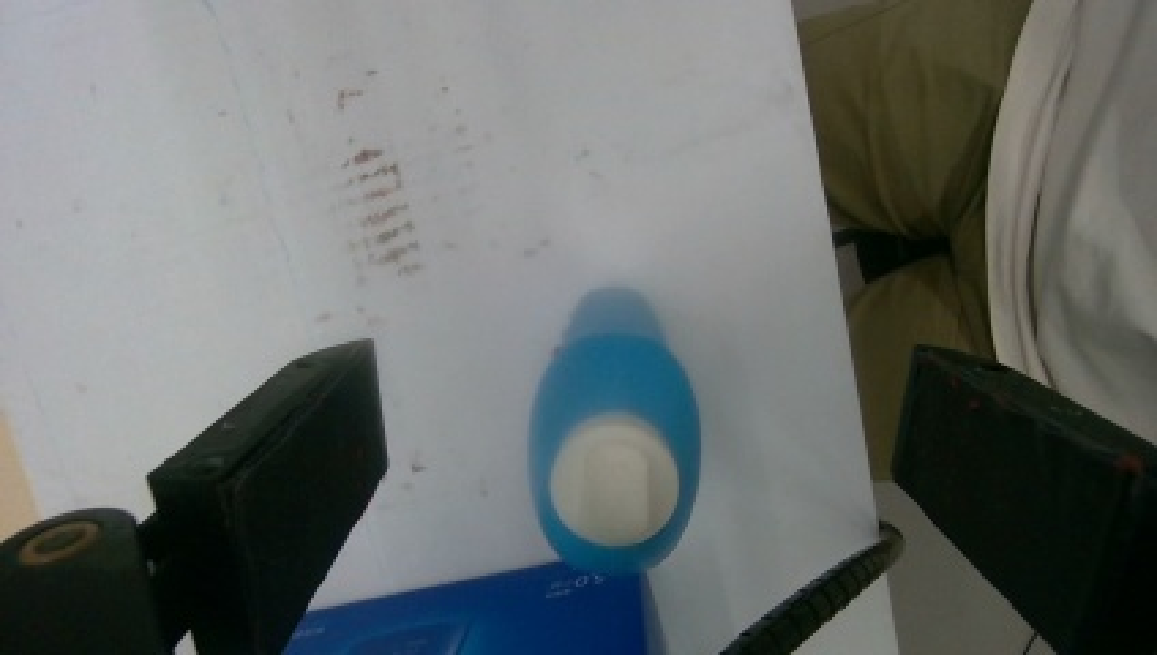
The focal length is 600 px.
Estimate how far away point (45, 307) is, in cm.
34.6
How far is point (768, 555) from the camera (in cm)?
34.3
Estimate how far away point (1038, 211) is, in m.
0.368
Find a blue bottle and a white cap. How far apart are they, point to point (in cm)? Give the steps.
Blue bottle: pixel (615, 416), depth ≈ 15.0 cm
White cap: pixel (615, 473), depth ≈ 14.2 cm
Difference across the image ≈ 1.2 cm
Depth difference = 15.0 - 14.2 = 0.8 cm
Straight-line distance = sqrt(difference across the image^2 + depth difference^2) = sqrt(1.2^2 + 0.8^2) = 1.4 cm
